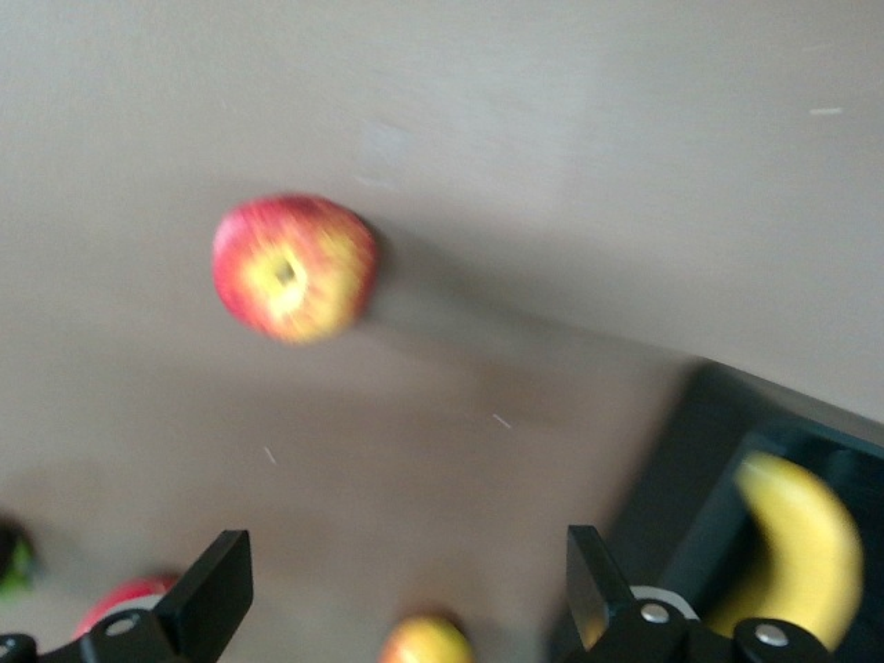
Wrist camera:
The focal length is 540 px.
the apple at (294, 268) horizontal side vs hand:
left
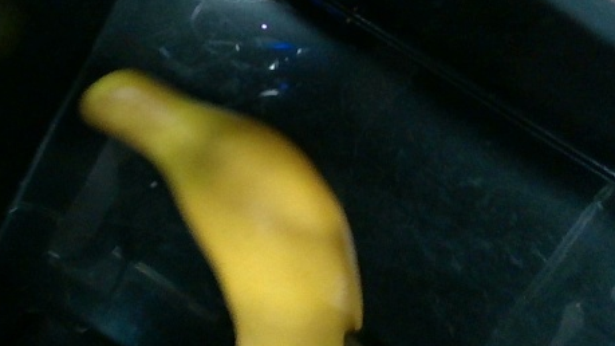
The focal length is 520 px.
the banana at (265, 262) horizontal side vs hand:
right
